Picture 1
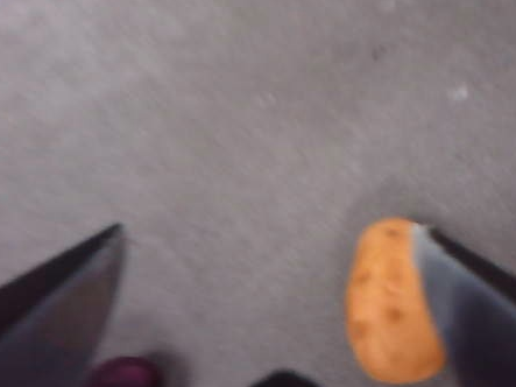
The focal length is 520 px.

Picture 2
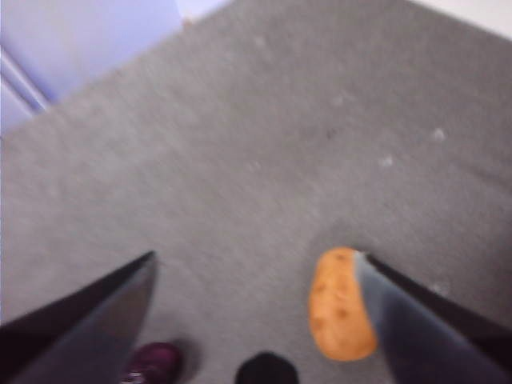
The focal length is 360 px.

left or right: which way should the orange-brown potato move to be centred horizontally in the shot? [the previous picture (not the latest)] Left.
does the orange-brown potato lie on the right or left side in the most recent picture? Right.
